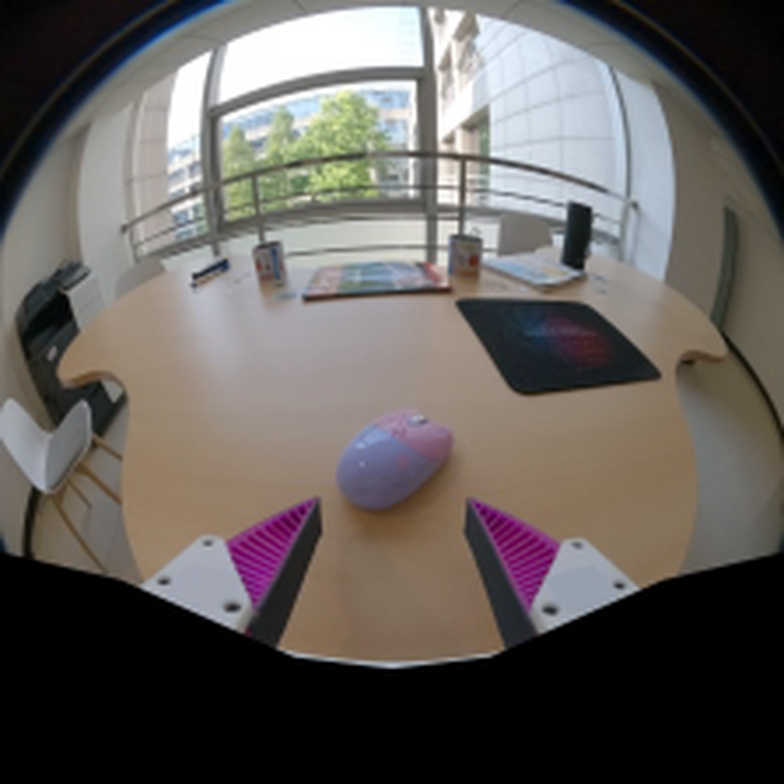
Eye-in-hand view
(1) Measuring sideways from the dark speaker, which edge of the frame, left or right, could a ruler reach only in the longest distance?
Solution: left
(2) The arm sets a ruler down so it separates the pale lilac mouse from the dark speaker. Which side of the ruler is the dark speaker on in the image, right or left?
Solution: right
(3) Would the lens need a shorter focus distance for the pale lilac mouse than for the dark speaker?
Solution: yes
(4) If a gradient fades the image to black at its bottom edge, which of the dark speaker or the pale lilac mouse would be dimmed more?
Solution: the pale lilac mouse
